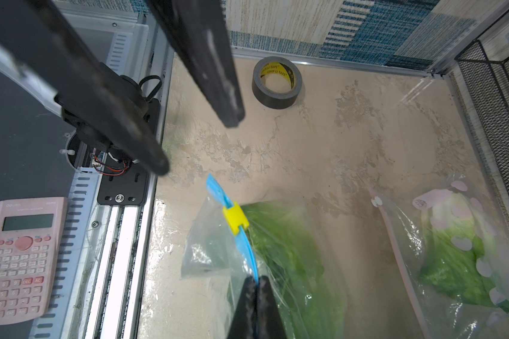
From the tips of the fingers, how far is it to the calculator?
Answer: Distance from the claw tips to the calculator is estimated at 0.389 m.
